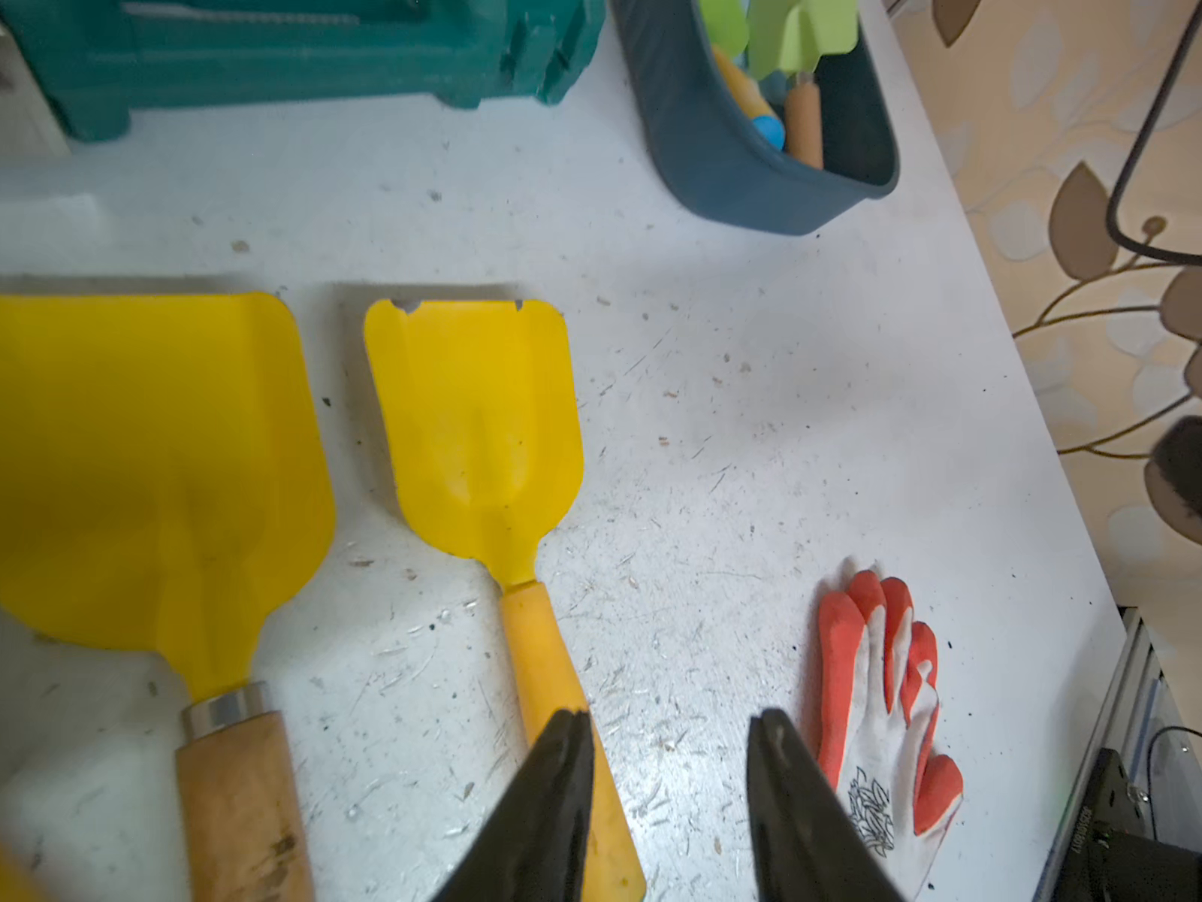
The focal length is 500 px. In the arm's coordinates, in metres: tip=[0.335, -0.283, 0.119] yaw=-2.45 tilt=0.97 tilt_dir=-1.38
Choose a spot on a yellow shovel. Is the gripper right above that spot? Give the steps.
Yellow shovel: at (474, 414)
Where the gripper would land: (495, 691)
Error right in the picture ≈ -0.023 m
Error up in the picture ≈ 0.089 m
Picture right, in the arm's axes = (cos(yaw), sin(yaw)) = (cos(-2.45), sin(-2.45)) = (-0.770, -0.638)
Picture up, in the arm's axes = (-sin(yaw), cos(yaw)) = (0.638, -0.770)
Move = error right × picture right + error up × picture up = -0.023 × (-0.770, -0.638) + 0.089 × (0.638, -0.770) = (0.074, -0.054) m
Target = tip + move = (0.335, -0.283) + (0.074, -0.054) = (0.409, -0.337) m
Length of the move = √(0.074² + (-0.054)²) = 0.092 m
Lined up (within 0.02 m)? 0.092 ≥ 0.02, so no
